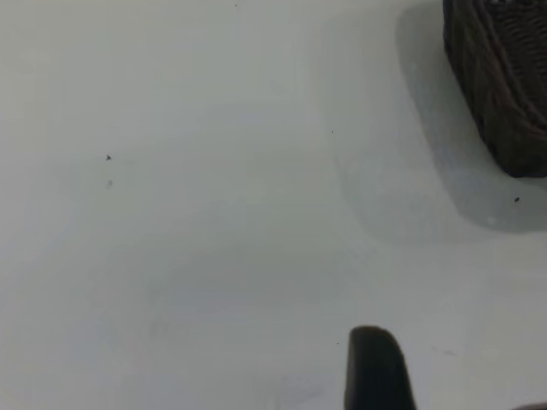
If you measured straight from pixel (x=430, y=408) to pixel (x=56, y=283) with a ruler, what would you get?
Options: 0.247 m | 0.530 m
0.247 m
What distance separates pixel (x=486, y=262) from pixel (x=458, y=241)?
0.022 m
Find which of pixel (x=458, y=241) and pixel (x=32, y=1) lies farther from the camera.
Options: pixel (x=458, y=241) | pixel (x=32, y=1)
pixel (x=32, y=1)
Find the real distance, not the image one, between pixel (x=290, y=348) and pixel (x=443, y=136).
Options: 0.384 m | 0.190 m | 0.775 m
0.190 m
